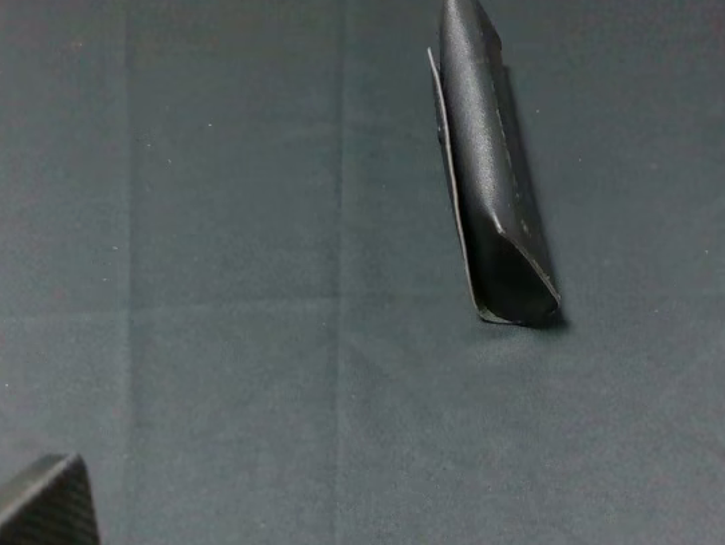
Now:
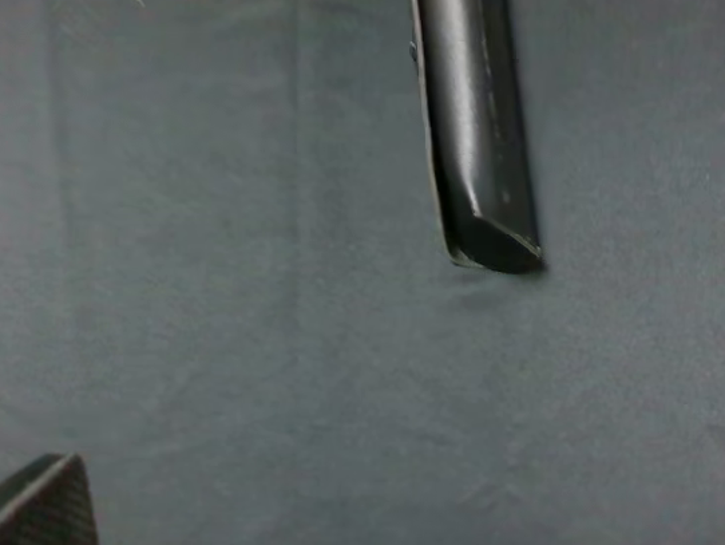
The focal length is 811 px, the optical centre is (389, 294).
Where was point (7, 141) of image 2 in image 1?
[94, 224]
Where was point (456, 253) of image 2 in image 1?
[482, 308]
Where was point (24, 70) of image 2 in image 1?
[116, 174]
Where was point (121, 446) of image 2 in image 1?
[164, 476]
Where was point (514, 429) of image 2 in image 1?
[544, 466]
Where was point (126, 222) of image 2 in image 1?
[188, 286]
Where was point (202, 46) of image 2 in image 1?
[265, 157]
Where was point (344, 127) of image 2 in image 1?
[382, 214]
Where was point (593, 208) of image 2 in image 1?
[605, 275]
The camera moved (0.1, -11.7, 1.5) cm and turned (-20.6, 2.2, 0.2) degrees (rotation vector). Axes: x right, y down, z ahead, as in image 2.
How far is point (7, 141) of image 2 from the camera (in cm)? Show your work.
In image 1: (94, 224)
Lens distortion: small
Corrected for the turn = (94, 224) rotated by (20.6, -2.2, -0.2) degrees = (24, -96)
Shift in y = -96 - 141 = -237 px
Pixels from centre = -96 - 294 = -390 px
Depth = (focal length * move down - pixels from centre * move ahead) / shift = (811 * (-11.7) - (-390) * 1.5) / (-237) = (-9488.7 - (-585)) / (-237) = -8903.7 / (-237) = 37.6 cm
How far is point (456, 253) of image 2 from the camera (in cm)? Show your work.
In image 1: (482, 308)
Lens distortion: small
Corrected for the turn = (482, 308) rotated by (20.6, -2.2, -0.2) degrees = (454, 5)
Shift in y = 5 - 253 = -248 px
Pixels from centre = 5 - 294 = -289 px
Depth = (focal length * move down - pixels from centre * move ahead) / shift = (811 * (-11.7) - (-289) * 1.5) / (-248) = (-9488.7 - (-433.5)) / (-248) = -9055.2 / (-248) = 36.5 cm
